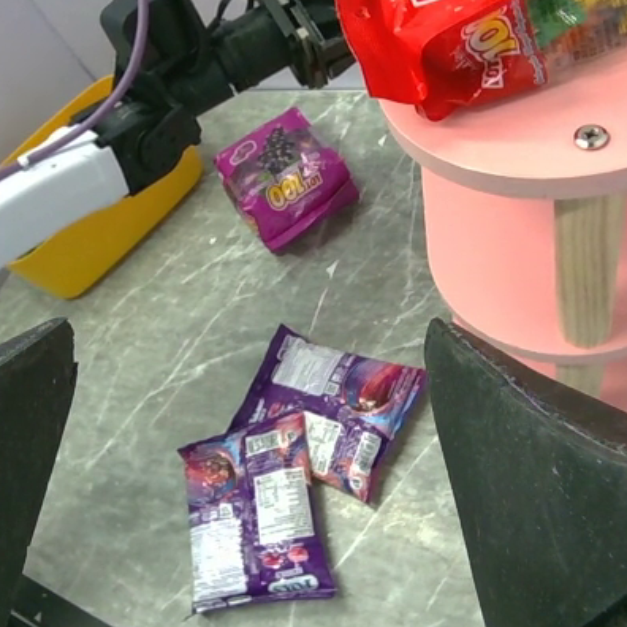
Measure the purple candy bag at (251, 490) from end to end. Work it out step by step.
Physical span ≈ 15.0 cm
Edge pixels: (244, 429), (264, 602)
Apparent span = √((264 − 244)² + (602 − 429)²) = 174 px
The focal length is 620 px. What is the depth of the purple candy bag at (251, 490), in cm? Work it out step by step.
Distance = focal length × physical span ÷ apparent span = 620 × 15.0 ÷ 174 = 53.4 cm
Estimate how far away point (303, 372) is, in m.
0.63
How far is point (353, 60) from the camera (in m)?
0.54
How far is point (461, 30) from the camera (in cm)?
25.5
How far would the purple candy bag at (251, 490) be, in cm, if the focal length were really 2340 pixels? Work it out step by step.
Distance = focal length × physical span ÷ apparent span = 2340 × 15.0 ÷ 174 = 201.7 cm
